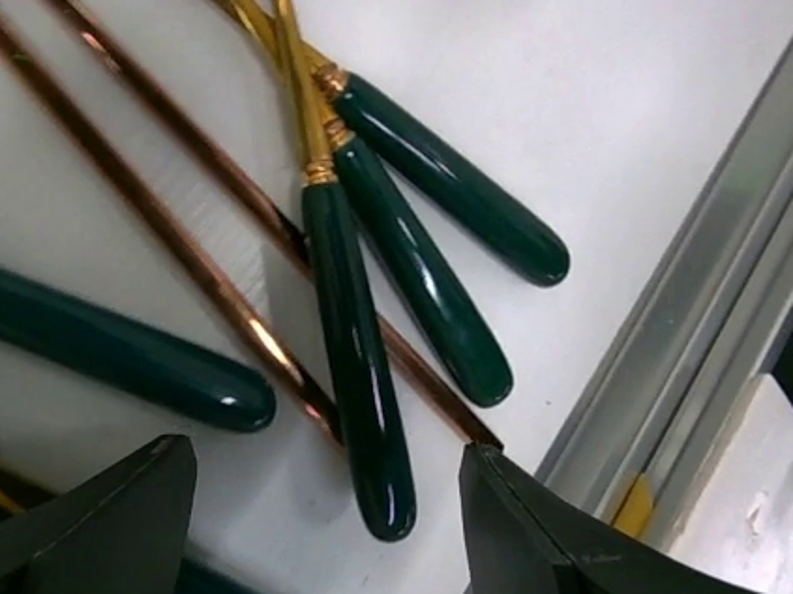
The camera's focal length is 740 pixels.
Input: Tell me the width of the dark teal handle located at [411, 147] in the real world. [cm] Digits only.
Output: 1.3
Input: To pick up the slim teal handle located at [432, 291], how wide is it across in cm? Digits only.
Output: 1.3
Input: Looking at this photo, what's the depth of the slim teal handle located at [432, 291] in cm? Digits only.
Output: 17.9
